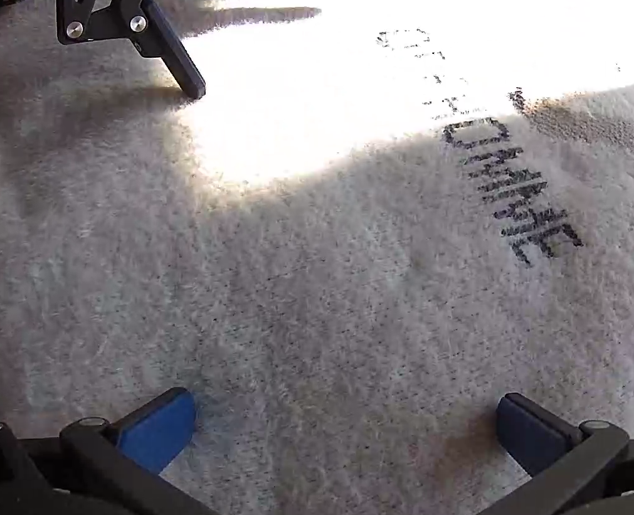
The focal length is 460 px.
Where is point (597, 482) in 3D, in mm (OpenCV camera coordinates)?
(50, 40, 66)

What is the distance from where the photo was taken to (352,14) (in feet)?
0.85

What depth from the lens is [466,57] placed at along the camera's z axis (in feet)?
0.80

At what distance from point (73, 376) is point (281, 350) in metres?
0.08

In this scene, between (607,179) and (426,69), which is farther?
(426,69)

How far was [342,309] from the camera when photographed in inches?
6.48

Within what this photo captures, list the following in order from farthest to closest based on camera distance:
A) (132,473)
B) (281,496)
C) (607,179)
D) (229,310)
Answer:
(607,179) > (229,310) > (281,496) > (132,473)

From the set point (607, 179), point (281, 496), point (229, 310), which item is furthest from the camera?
point (607, 179)

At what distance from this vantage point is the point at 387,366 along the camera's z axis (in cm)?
15.4

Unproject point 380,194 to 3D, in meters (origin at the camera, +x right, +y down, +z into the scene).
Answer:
(0.026, -0.026, 0.191)

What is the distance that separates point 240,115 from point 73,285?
0.350 feet

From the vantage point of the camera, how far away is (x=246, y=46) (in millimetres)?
238

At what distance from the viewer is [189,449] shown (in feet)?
0.45

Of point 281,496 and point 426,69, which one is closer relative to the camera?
point 281,496

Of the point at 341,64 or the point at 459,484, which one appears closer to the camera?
the point at 459,484

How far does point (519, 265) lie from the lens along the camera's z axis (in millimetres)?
176

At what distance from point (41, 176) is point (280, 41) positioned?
0.473 feet

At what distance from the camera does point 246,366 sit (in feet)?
0.50

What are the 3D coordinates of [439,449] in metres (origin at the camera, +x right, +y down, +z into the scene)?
(0.039, 0.062, 0.139)

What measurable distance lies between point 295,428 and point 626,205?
0.613 ft

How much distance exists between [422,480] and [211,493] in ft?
0.22

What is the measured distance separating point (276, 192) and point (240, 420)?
0.299 ft

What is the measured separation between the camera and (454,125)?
21.4 centimetres
